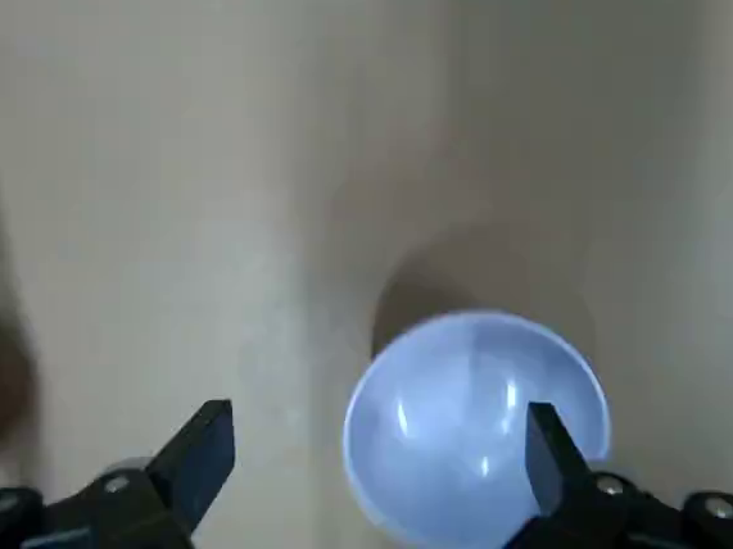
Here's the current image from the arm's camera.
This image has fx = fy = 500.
* **the bowl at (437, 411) lateral offset relative to the gripper:** Right 0.022 m
* **remaining fingertip advance to the bowl:** 0.114 m
* **hand-cam up/down offset from the tool axis to the bowl:** Down 0.055 m
